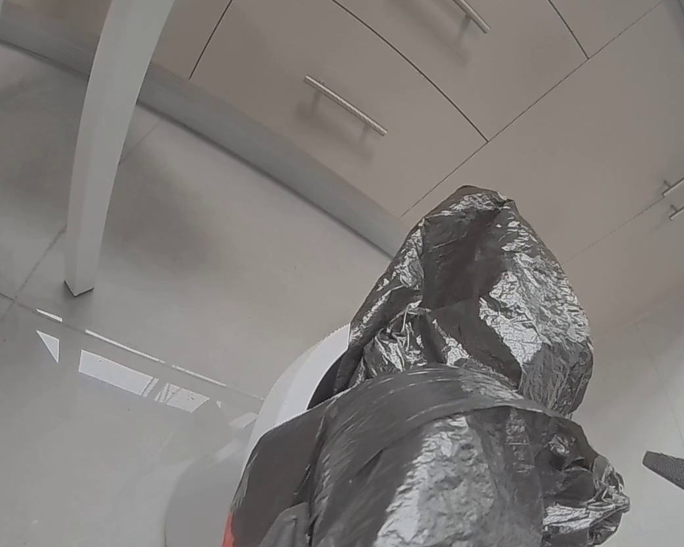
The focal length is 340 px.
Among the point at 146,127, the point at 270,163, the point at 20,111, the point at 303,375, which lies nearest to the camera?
the point at 303,375

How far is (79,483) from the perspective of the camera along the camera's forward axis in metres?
0.207

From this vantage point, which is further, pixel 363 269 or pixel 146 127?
pixel 363 269

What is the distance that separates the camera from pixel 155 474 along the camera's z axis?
25.8 centimetres

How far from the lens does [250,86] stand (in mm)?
516

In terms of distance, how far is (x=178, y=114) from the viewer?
1.944 feet

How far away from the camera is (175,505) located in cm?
25.0

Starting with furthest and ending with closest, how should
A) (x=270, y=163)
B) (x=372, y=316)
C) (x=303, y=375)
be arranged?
(x=270, y=163)
(x=372, y=316)
(x=303, y=375)

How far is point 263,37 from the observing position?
46.3cm

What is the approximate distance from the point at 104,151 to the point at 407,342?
9.52 inches

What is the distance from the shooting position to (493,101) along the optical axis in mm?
522

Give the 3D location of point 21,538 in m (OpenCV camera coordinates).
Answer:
(-0.256, 0.201, 0.146)

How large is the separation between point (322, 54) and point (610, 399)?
1.109 metres

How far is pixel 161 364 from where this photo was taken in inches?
13.04

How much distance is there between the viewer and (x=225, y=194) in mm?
572

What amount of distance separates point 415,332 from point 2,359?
0.358 metres

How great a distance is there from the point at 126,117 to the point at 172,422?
0.926 ft

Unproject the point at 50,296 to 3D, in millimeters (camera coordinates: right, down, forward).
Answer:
(-307, 12, 286)

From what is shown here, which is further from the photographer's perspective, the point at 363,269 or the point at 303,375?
the point at 363,269

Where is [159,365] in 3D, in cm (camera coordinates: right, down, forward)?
(-19.8, 9.5, 32.9)

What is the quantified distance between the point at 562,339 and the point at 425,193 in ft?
1.742

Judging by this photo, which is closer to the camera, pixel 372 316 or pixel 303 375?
pixel 303 375

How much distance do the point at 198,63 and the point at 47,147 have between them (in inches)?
10.27
